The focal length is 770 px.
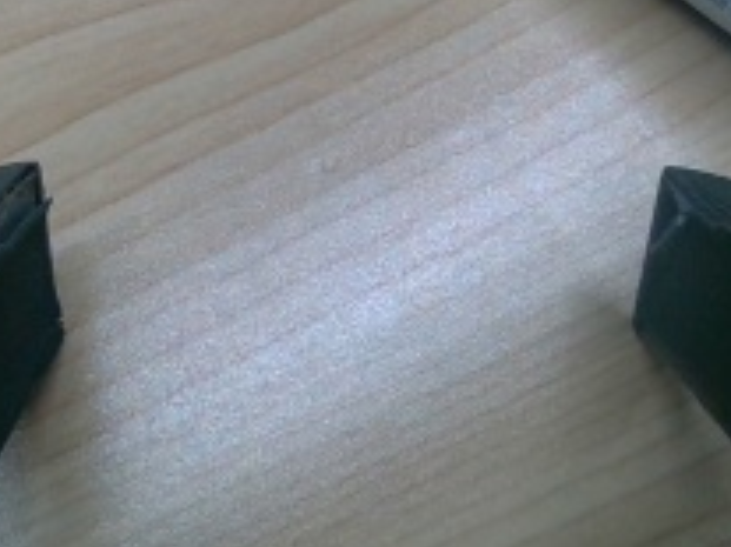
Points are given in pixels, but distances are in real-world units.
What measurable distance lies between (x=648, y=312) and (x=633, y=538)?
0.094ft

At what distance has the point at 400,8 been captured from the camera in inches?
5.00

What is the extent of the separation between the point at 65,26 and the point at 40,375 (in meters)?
0.058

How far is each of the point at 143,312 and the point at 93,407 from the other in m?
0.014

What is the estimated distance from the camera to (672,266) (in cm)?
9.2

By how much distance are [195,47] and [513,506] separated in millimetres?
83

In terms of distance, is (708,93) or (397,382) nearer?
(397,382)

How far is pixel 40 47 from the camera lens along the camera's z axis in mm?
117

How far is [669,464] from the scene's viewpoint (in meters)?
0.105

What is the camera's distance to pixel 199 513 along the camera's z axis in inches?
3.77

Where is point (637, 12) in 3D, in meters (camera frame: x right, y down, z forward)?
(0.046, -0.045, 0.132)

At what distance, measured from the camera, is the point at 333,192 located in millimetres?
113

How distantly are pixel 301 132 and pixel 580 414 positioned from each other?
5.7 cm

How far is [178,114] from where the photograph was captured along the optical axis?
0.115 metres

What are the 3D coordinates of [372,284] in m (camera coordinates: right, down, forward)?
(0.001, 0.001, 0.109)

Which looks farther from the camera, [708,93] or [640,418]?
[708,93]

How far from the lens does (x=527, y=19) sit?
12.9 centimetres

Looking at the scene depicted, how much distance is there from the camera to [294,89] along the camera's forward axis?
11.9 cm

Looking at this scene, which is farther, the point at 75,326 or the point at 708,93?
the point at 708,93

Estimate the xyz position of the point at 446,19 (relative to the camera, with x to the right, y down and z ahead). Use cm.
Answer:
(1.3, -4.3, 12.7)

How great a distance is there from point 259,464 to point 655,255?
0.181ft
